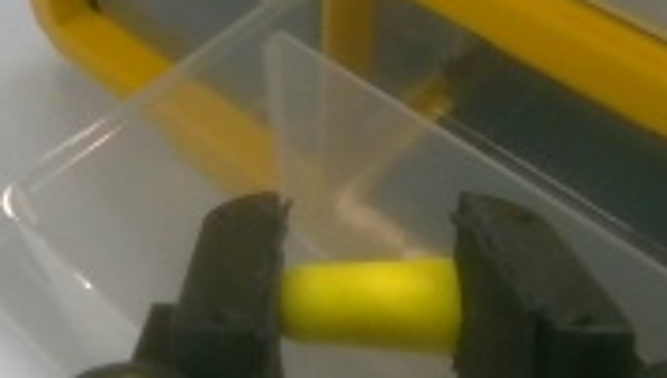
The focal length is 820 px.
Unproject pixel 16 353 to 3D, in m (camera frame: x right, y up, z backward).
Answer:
(-0.094, -0.049, -0.235)

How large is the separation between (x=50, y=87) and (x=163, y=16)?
66mm

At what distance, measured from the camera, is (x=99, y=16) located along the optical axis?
29.2 cm

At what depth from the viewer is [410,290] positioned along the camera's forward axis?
0.087 meters

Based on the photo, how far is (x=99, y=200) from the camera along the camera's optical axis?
0.161 m

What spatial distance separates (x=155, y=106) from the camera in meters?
0.159

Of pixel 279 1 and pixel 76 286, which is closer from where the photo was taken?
pixel 76 286

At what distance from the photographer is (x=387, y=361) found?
0.770 ft

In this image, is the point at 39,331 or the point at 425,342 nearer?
the point at 425,342

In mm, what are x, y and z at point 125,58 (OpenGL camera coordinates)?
(-73, 46, -281)

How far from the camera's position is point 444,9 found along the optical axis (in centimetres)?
16.6

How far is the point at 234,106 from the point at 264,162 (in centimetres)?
2.7

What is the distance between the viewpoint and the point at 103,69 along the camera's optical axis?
28.3 centimetres

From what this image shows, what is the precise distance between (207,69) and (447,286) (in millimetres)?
93

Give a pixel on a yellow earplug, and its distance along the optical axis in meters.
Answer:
[365, 305], 0.086 meters

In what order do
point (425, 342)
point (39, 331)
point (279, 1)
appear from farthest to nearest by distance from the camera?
point (39, 331) → point (279, 1) → point (425, 342)

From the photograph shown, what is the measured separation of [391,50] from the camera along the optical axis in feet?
0.649

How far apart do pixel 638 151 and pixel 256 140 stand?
0.085 m
